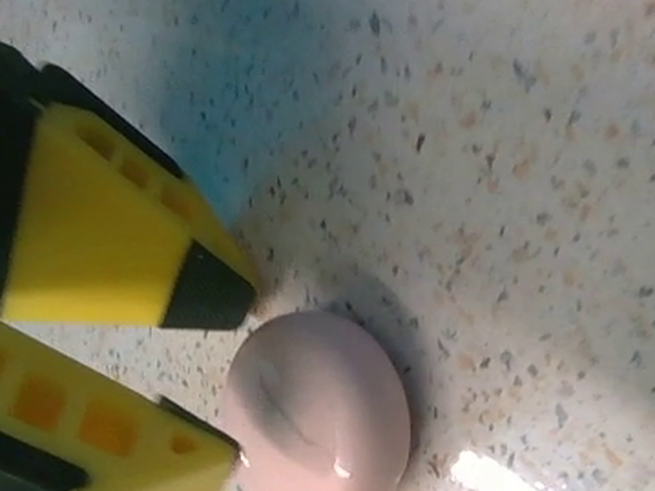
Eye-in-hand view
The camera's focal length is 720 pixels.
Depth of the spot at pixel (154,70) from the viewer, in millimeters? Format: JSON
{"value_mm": 222}

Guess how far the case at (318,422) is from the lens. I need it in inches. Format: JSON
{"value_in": 5.7}

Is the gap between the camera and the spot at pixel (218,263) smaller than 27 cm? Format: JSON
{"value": true}

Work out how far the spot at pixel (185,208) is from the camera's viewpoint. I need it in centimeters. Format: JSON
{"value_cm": 17.7}

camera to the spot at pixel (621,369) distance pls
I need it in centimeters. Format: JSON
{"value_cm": 11.9}

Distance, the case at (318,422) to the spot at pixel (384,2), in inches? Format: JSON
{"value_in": 3.6}

